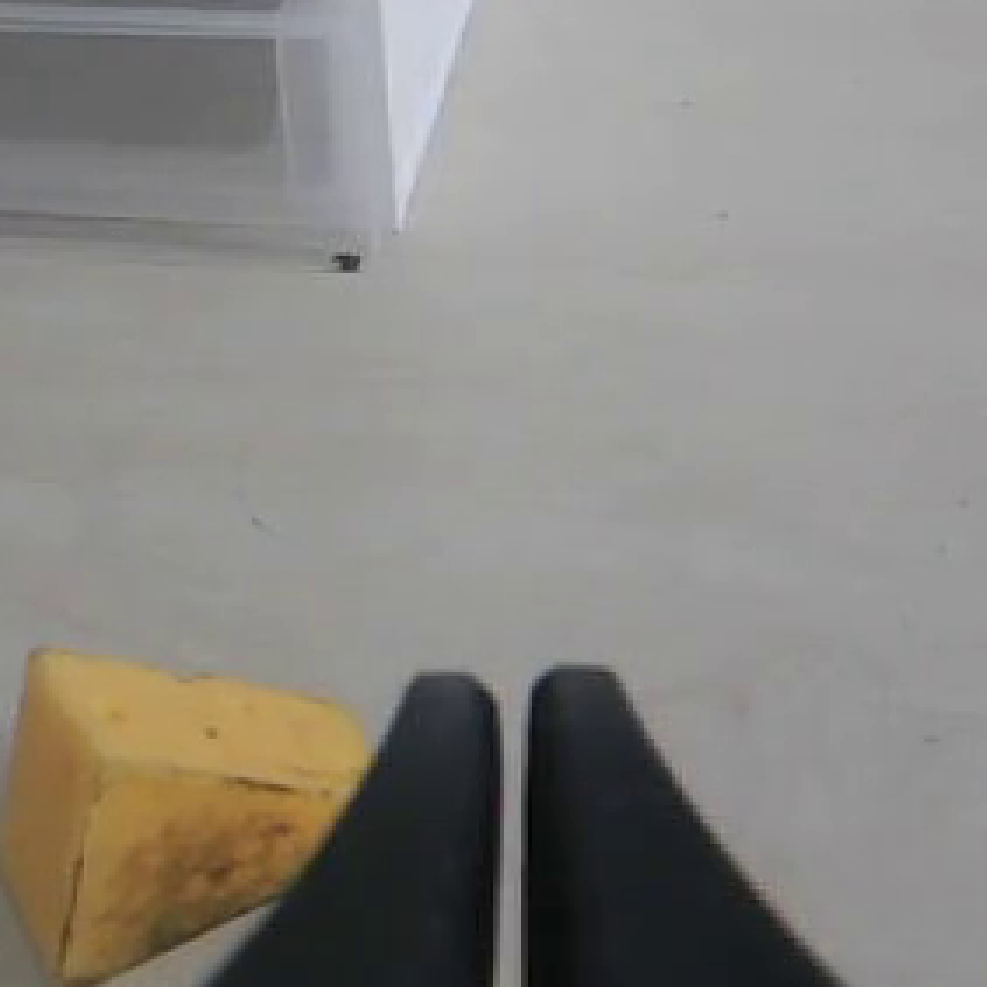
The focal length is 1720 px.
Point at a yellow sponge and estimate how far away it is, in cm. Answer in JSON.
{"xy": [166, 803], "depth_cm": 28.5}
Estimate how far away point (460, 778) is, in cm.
10.0
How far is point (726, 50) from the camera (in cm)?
58.0
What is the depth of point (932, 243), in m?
0.478
